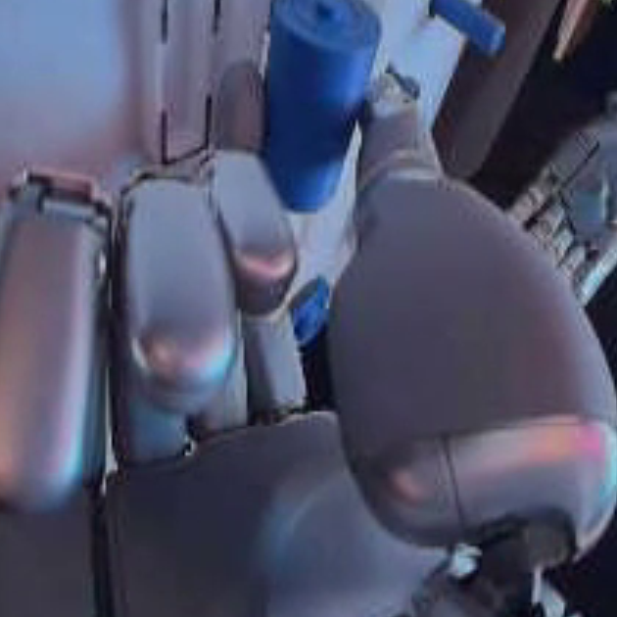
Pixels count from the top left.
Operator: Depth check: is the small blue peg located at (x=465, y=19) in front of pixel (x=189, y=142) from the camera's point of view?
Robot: no
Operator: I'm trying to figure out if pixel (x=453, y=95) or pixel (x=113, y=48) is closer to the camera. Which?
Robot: pixel (x=113, y=48)
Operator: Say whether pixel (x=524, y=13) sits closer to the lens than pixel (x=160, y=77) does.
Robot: no
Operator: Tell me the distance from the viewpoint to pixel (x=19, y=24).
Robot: 7.0 centimeters
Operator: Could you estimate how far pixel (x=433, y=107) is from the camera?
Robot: 29.6 centimeters
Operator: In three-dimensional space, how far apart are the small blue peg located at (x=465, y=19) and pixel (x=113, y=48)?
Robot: 17.8 centimeters
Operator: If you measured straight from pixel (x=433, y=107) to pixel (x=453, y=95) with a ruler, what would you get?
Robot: 4.8 centimeters
